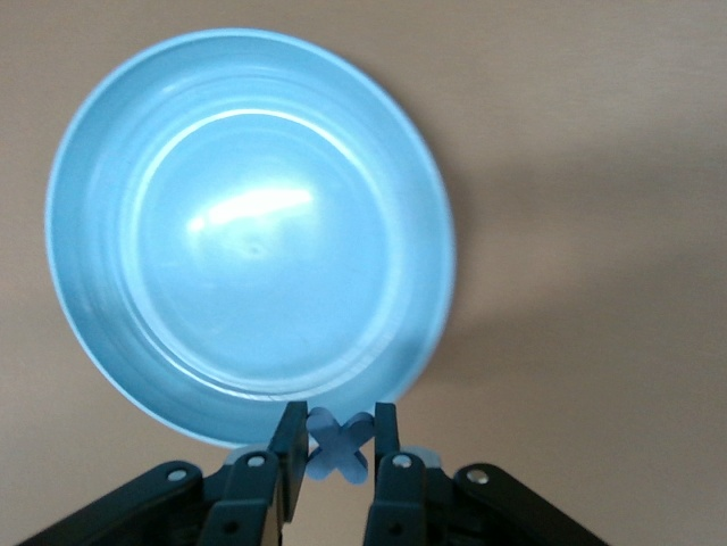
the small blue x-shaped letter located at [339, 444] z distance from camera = 15.7 centimetres.
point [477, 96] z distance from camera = 20.4 centimetres.
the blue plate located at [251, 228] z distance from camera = 22.7 centimetres.
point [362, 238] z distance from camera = 22.0 centimetres.
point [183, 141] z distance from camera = 22.1 centimetres.
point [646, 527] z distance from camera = 23.5 centimetres.
